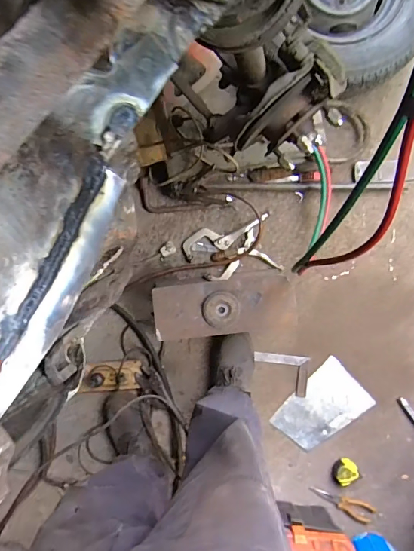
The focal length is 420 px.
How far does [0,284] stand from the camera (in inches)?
11.92

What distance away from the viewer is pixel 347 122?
116.5 cm

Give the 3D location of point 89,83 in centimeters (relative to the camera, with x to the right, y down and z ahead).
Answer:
(-6.7, -10.9, 24.0)

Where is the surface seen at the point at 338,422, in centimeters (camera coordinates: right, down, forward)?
(39.0, 43.7, 125.7)

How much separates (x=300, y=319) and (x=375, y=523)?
0.663 metres

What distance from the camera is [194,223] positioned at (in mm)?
1210

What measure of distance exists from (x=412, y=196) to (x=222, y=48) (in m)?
0.930

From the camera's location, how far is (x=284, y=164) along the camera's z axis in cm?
79.6

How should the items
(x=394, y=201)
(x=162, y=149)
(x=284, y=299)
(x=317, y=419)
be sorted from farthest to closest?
1. (x=317, y=419)
2. (x=162, y=149)
3. (x=284, y=299)
4. (x=394, y=201)

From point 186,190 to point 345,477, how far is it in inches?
36.96

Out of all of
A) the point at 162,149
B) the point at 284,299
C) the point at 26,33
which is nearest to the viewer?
the point at 26,33

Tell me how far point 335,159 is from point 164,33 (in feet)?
3.524

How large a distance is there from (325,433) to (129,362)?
619 millimetres

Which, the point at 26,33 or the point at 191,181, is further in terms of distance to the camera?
the point at 191,181

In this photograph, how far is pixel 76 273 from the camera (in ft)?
0.954

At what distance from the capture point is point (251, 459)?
67.4 cm

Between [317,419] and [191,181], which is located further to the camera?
[317,419]

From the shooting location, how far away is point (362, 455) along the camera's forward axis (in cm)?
126.5

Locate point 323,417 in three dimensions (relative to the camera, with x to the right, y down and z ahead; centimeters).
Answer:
(34.7, 42.3, 125.4)

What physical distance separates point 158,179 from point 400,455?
1.082 meters

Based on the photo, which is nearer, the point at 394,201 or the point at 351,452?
the point at 394,201

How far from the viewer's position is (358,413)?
4.117ft

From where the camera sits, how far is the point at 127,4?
179 mm
